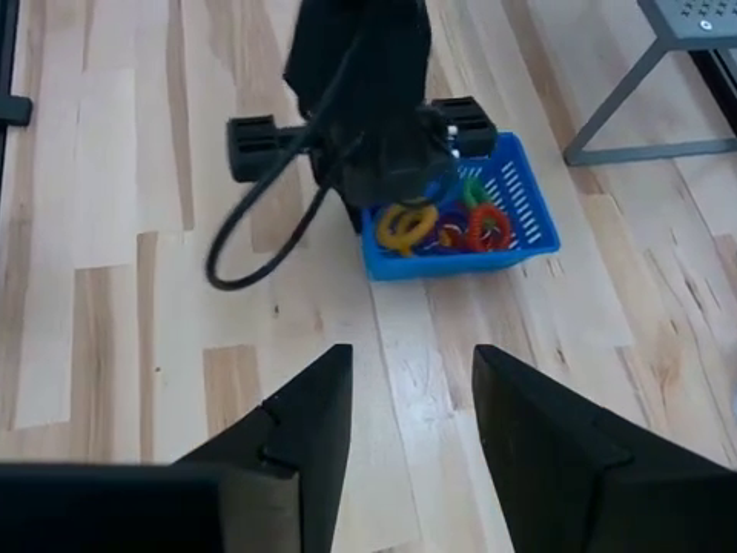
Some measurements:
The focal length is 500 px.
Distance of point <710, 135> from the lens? around 547 mm
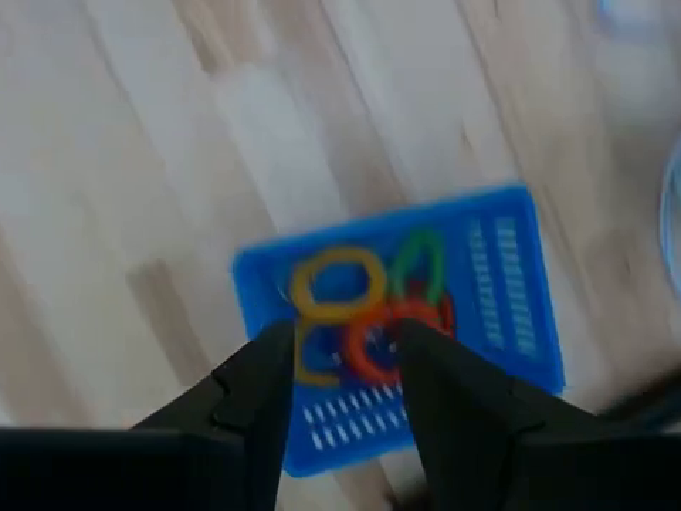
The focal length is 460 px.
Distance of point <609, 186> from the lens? around 317 mm
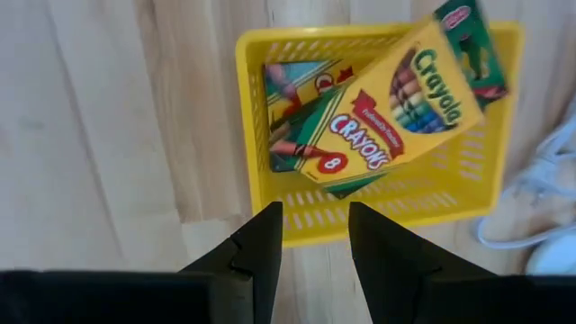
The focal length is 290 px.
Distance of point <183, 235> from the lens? around 212 mm
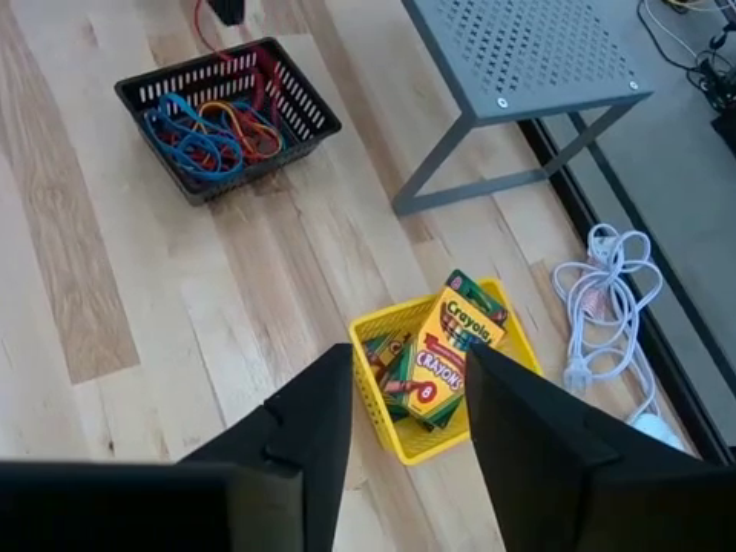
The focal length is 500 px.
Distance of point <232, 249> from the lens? around 426 mm
